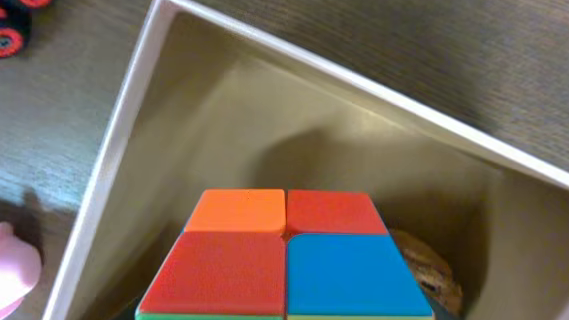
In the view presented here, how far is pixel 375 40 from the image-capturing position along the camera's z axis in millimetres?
204

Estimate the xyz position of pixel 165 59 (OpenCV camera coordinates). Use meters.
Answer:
(-0.052, -0.044, 0.141)

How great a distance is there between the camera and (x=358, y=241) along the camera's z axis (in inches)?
2.99

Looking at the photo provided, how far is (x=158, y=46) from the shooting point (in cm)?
13.1

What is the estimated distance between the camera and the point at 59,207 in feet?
0.830

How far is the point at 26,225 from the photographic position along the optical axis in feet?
0.851

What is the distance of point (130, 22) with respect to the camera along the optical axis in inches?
8.89

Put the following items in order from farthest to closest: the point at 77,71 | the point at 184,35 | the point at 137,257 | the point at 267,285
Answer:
the point at 77,71
the point at 137,257
the point at 184,35
the point at 267,285

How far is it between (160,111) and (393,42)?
0.478 ft

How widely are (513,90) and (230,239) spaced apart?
205 mm

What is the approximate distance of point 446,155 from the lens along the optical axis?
0.675 ft

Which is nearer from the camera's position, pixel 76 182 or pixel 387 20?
pixel 387 20

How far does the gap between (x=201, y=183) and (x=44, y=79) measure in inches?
5.66

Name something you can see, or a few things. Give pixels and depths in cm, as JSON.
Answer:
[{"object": "brown toy", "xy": [430, 271], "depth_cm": 16.0}, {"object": "multicoloured cube", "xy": [287, 262], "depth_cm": 6.8}]

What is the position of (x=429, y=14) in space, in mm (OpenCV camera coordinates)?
(89, -90, 197)

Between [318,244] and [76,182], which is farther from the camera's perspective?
[76,182]

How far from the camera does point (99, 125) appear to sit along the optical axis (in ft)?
0.785

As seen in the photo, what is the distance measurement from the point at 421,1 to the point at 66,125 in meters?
0.263
